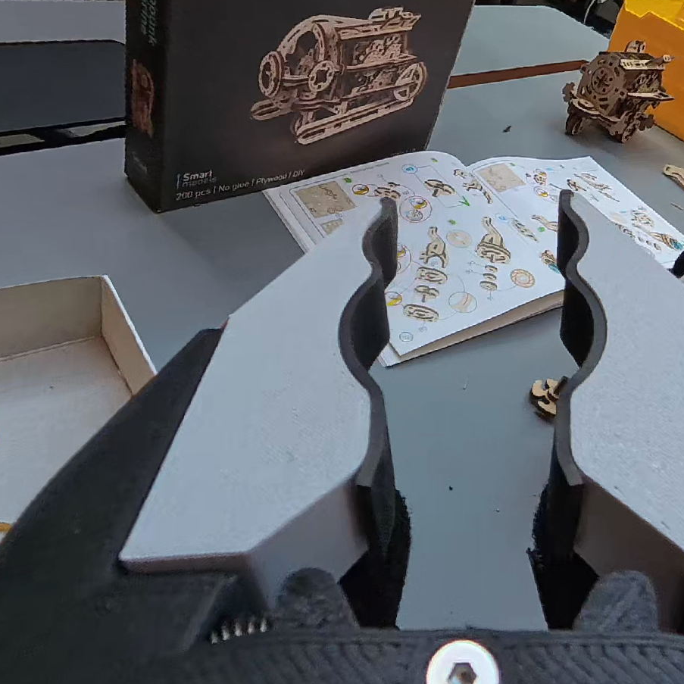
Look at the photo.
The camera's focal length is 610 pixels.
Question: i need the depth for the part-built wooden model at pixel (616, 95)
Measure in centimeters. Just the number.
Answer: 48.0

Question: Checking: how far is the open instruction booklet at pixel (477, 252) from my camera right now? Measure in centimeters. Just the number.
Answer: 33.7

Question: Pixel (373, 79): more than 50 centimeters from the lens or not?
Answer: No.

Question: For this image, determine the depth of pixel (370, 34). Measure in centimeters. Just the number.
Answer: 31.6

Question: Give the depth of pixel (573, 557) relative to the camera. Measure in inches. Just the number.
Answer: 9.3

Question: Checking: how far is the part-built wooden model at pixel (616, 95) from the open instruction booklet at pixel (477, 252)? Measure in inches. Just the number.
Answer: 10.9

